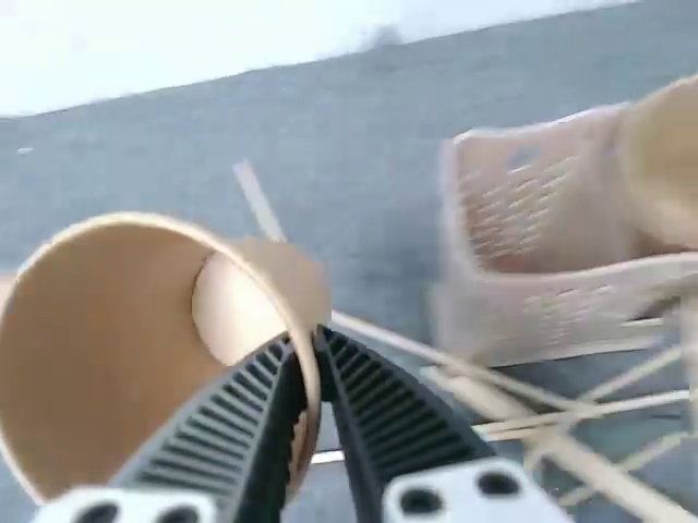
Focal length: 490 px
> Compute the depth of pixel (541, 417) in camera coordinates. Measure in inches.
12.2 in.
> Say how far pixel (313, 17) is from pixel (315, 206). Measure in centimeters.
18.1 cm.
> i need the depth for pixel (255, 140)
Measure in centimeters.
44.1 cm.
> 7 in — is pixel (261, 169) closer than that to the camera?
No.
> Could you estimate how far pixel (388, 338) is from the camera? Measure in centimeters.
34.7 cm.
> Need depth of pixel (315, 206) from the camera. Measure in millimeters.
404 mm.
